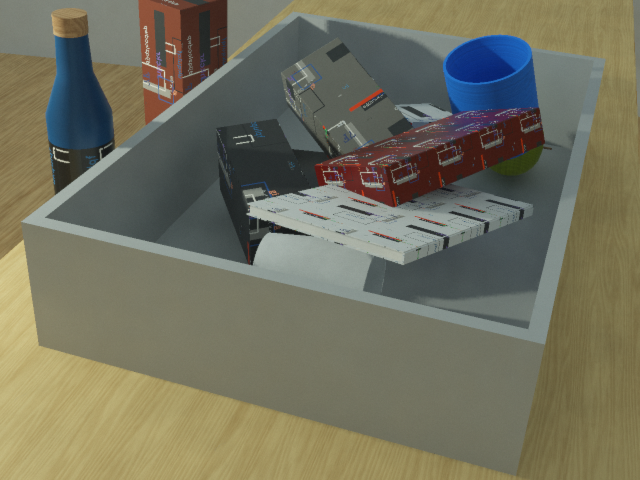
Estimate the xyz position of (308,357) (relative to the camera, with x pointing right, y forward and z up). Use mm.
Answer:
(-8, 665, -87)

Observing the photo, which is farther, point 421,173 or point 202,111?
point 202,111

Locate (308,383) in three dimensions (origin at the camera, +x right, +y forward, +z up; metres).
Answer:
(-0.009, 0.677, -0.108)

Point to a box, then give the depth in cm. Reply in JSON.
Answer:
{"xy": [434, 154], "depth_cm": 76.9}

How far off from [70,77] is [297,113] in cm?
27.2

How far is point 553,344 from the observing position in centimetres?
79.1

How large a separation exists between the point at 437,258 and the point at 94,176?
13.53 inches

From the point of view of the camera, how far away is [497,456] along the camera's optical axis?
25.62 inches

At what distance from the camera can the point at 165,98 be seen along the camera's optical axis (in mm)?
1050

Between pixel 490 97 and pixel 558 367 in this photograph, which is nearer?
pixel 558 367

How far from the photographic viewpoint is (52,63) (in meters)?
3.769

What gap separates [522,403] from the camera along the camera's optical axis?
2.037 feet

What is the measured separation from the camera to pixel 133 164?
0.822 meters

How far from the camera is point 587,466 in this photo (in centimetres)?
66.6

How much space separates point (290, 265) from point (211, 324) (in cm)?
10.4

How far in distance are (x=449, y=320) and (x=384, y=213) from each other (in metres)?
0.144

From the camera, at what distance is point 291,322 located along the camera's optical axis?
0.654 m

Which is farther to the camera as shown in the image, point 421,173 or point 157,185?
point 157,185
